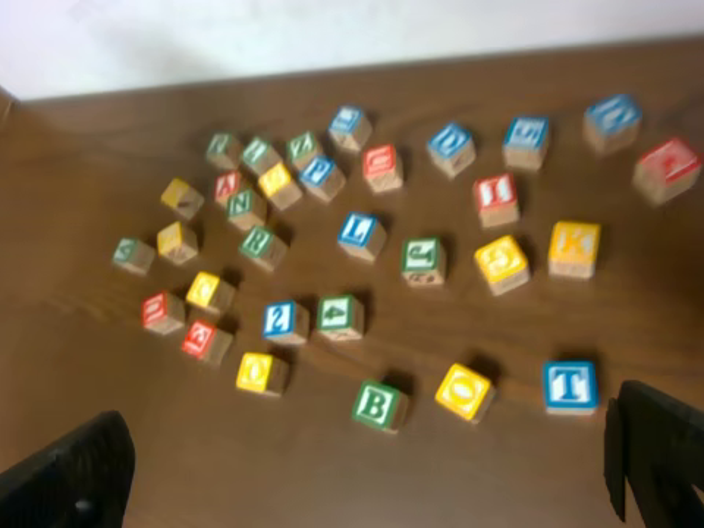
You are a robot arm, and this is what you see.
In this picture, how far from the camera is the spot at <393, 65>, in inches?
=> Its depth is about 21.0 in.
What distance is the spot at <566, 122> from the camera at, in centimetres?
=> 42.0 cm or so.
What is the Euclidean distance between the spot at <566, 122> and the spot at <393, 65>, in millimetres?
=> That's roughly 207 mm.
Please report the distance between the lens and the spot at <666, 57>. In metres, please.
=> It's roughly 0.407 m from the lens.
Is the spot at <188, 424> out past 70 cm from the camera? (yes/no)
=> No
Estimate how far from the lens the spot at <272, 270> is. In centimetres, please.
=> 48.2 cm or so.
